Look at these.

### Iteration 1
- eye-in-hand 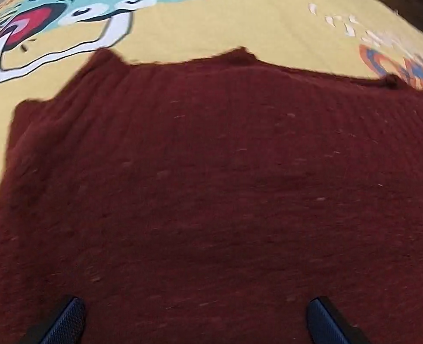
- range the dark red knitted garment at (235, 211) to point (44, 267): 0.098 m.

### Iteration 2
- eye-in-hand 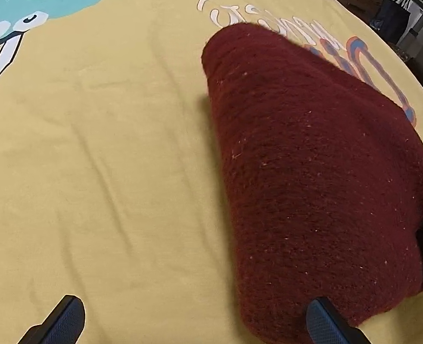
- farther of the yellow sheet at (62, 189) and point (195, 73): Point (195, 73).
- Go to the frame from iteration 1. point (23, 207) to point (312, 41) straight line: 0.338 m.
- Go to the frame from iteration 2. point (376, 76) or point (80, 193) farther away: Point (376, 76).
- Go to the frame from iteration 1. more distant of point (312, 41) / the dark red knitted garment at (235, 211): Point (312, 41).
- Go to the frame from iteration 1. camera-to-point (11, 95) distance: 0.228 m.
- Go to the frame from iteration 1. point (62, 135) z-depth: 0.148 m.
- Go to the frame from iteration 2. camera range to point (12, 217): 0.178 m.
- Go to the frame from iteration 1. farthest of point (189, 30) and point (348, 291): Point (189, 30).
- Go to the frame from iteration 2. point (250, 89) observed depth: 0.175 m.
